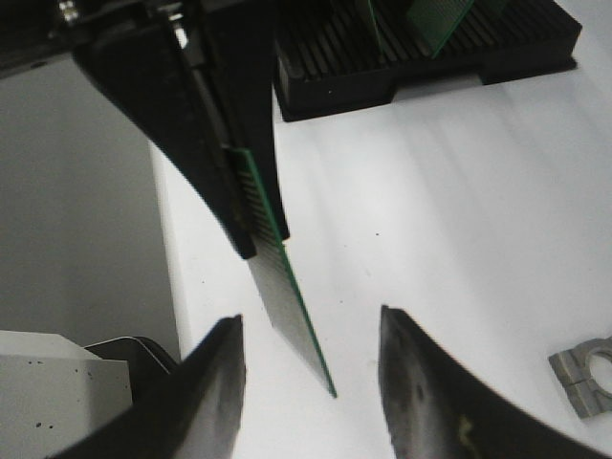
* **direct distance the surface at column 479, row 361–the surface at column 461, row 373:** 23.5cm
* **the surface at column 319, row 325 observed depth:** 30.1cm
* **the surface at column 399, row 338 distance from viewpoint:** 9.6cm
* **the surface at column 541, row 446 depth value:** 6.2cm
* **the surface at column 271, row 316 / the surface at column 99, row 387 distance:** 71.0cm
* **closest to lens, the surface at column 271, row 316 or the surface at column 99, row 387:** the surface at column 271, row 316
